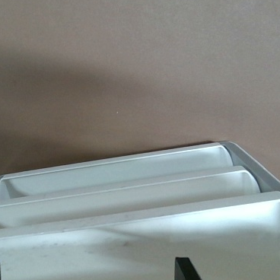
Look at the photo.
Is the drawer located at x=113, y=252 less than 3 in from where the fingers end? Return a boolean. True
